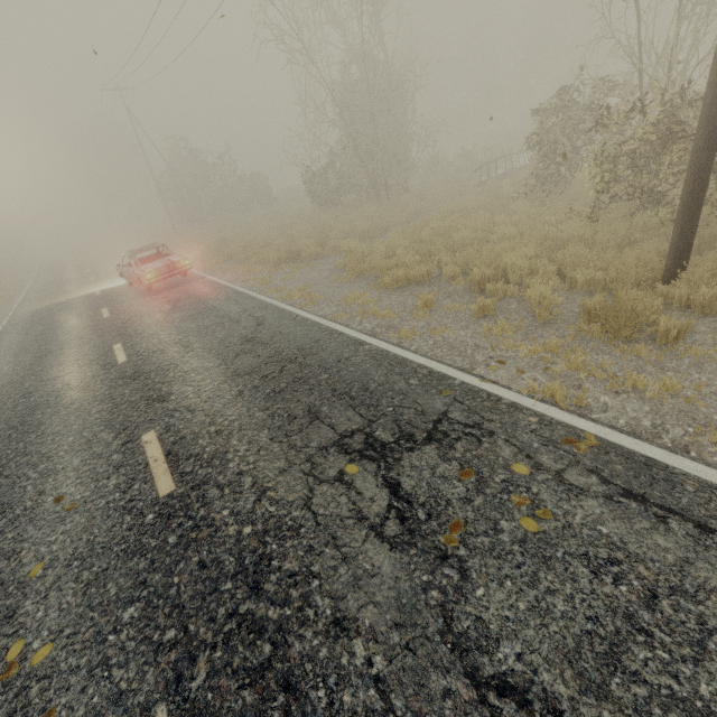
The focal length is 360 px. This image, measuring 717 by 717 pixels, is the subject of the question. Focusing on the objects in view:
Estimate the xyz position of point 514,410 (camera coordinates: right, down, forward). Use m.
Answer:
(1.75, 0.58, 4.00)

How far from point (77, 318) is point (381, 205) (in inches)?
561

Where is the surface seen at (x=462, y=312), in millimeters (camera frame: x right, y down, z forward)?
(1953, -876, 6758)

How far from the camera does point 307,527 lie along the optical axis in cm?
321

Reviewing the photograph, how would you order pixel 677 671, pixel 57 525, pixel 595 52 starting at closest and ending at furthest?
pixel 677 671 → pixel 57 525 → pixel 595 52

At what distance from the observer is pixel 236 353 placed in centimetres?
683

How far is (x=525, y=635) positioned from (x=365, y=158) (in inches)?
876

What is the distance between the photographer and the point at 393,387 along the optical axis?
15.9 feet

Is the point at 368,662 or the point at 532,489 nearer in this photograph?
the point at 368,662

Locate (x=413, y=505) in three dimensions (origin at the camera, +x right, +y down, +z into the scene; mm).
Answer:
(490, 1302, 3168)

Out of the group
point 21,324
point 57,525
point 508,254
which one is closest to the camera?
point 57,525

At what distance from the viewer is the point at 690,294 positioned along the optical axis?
17.4ft

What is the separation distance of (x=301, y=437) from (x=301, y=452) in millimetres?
254

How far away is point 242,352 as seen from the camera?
683 centimetres

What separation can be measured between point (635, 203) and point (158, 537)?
11133 millimetres

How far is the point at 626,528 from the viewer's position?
8.71 feet

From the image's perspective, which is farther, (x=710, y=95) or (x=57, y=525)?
(x=710, y=95)

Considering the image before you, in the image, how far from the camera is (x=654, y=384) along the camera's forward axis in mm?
4098

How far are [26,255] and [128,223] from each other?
1925 cm

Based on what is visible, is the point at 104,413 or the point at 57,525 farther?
the point at 104,413

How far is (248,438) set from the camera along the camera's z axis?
448 cm

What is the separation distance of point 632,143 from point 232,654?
10.6 metres

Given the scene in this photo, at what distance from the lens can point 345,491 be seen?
3455 millimetres
